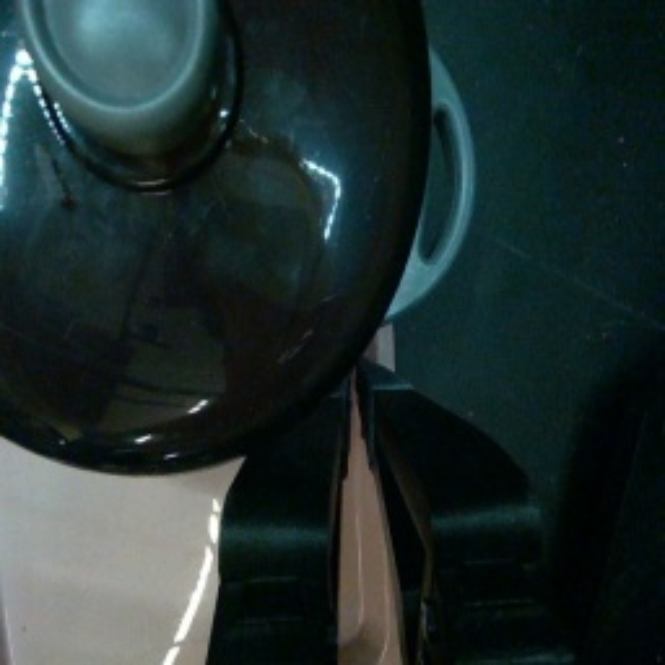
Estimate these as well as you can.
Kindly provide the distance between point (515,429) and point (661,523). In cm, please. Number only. 7.3
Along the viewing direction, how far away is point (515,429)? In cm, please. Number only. 17.1
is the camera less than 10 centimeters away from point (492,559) Yes
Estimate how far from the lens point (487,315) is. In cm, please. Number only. 16.8
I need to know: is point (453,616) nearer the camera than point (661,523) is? Yes
